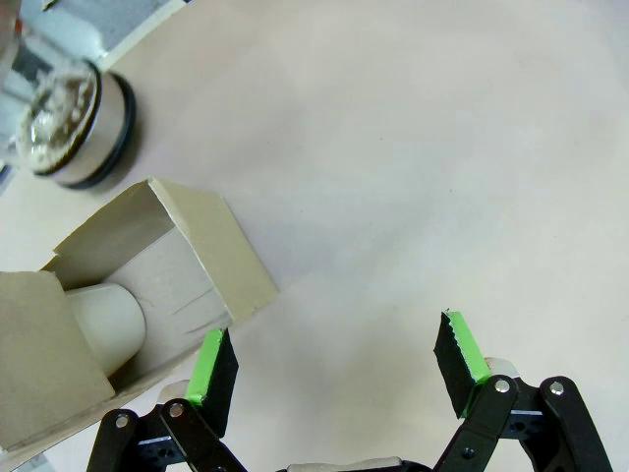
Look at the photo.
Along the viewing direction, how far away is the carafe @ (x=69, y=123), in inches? About 7.4 in from the camera.
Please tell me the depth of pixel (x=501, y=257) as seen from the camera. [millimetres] It's roughly 221 mm from the lens.
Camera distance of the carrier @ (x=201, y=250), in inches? 6.5 in, roughly.
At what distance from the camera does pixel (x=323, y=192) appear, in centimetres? Around 24.0 cm.
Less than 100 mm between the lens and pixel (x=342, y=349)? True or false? false
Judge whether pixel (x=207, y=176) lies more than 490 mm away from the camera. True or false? false
